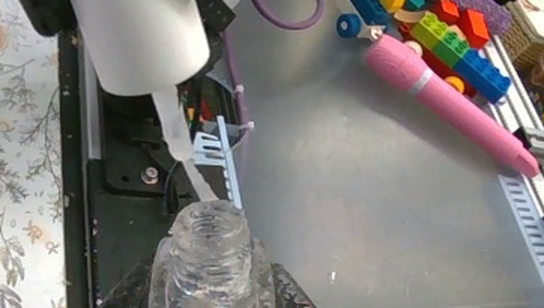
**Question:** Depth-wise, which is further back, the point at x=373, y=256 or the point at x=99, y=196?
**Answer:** The point at x=373, y=256 is further.

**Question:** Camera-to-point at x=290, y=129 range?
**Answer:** Approximately 642 mm.

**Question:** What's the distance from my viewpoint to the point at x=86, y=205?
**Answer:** Estimated at 487 mm.

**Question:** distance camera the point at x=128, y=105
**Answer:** Roughly 546 mm from the viewpoint.

